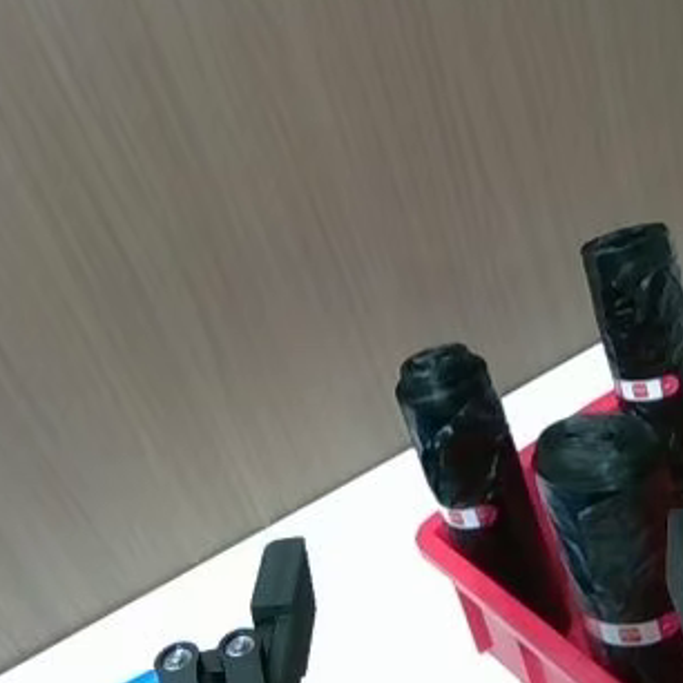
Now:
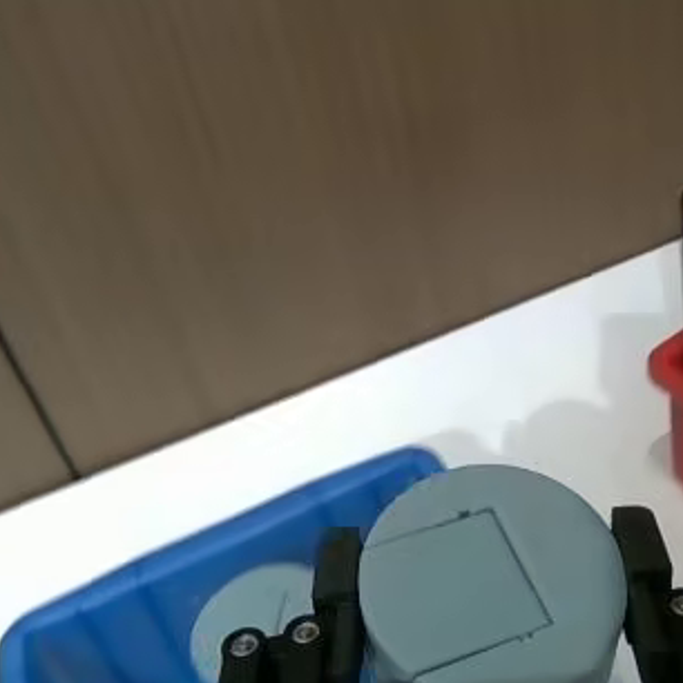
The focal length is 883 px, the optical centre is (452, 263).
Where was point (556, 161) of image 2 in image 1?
[369, 341]
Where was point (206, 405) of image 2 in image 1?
[49, 621]
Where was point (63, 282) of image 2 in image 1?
out of view
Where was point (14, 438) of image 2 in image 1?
out of view
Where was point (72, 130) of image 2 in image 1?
out of view
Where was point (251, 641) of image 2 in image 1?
on the gripper
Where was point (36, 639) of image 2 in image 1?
out of view
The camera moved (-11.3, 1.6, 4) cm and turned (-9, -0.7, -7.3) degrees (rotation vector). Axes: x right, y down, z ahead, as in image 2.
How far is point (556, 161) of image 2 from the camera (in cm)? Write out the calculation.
Same point in image 1: (369, 341)
Lens distortion: small
Corrected for the turn = (369, 341) rotated by (9, 0.7, 7.3) degrees = (380, 192)
Parallax in x = 380 − 556 = -176 px
Pixels from centre = 380 − 452 = -72 px
Depth = (focal length × move right − pixels from centre × move ahead) ÷ parallax = (883 × (-11.3) − (-72) × 4) ÷ (-176) = (-9977.9 − (-288)) ÷ (-176) = -9689.9 ÷ (-176) = 55.1 cm
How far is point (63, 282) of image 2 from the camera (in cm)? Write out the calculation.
Same point in image 1: out of view, so can't triangulate
Depth ≈ 44.8 cm
